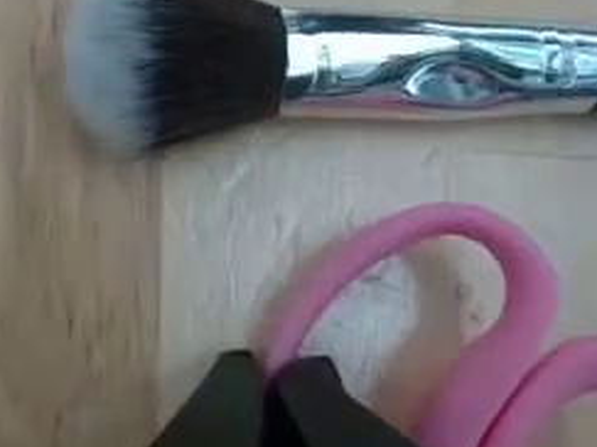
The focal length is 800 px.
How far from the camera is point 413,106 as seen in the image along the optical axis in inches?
4.35

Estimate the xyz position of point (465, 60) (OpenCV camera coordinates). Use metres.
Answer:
(0.022, -0.022, 0.112)

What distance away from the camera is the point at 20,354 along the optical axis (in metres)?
0.10

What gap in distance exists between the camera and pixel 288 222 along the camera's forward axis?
0.11 m

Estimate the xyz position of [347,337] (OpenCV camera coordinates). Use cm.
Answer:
(0.6, 1.5, 10.5)

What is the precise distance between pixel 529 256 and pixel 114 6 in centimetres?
6.3

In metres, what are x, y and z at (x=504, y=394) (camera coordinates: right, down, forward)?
(0.026, 0.022, 0.105)

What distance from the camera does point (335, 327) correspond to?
105mm

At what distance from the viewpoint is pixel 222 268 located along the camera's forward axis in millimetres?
105

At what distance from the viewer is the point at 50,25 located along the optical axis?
0.10 metres

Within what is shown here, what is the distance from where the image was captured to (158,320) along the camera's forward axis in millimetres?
102

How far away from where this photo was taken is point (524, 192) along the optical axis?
4.53 inches

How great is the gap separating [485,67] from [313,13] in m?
0.02

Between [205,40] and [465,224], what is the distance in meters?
0.04

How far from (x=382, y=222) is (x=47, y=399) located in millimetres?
49

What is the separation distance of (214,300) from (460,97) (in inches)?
1.69

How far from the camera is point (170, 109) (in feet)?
0.33
